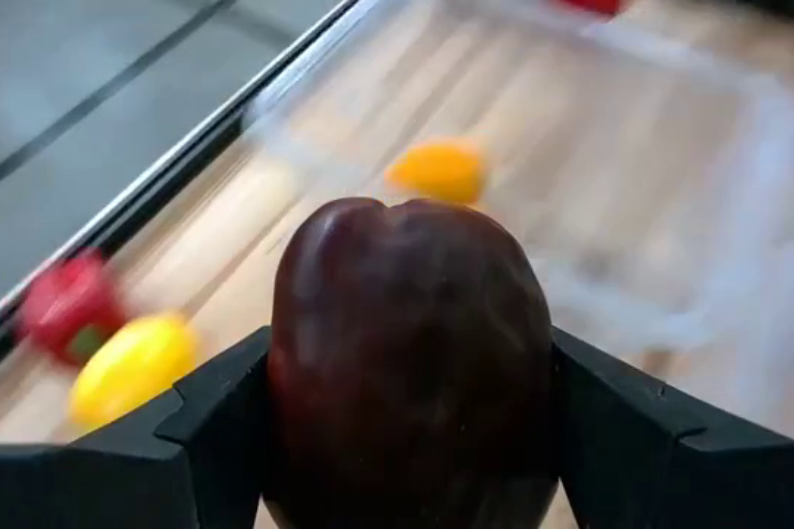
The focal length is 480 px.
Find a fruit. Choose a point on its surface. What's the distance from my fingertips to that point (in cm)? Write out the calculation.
Where the fingertips would meet: at (407, 352), depth: about 11.0 cm
Fruit: at (410, 369), depth: about 8.0 cm
Ahead = object depth - fingertip depth = 8.0 - 11.0 = -3.0 cm
Right of the fingertips: about -0.2 cm
Down from the fingertips: about -0.2 cm
Total distance = sqrt(ahead^2 + right^2 + down^2) = sqrt((-3.0)^2 + (-0.2)^2 + (-0.2)^2) = 3.0 cm
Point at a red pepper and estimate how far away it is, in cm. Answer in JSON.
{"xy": [71, 307], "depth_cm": 31.3}
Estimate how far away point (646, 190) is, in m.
0.42
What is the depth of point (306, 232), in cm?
9.3
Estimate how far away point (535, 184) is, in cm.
42.5
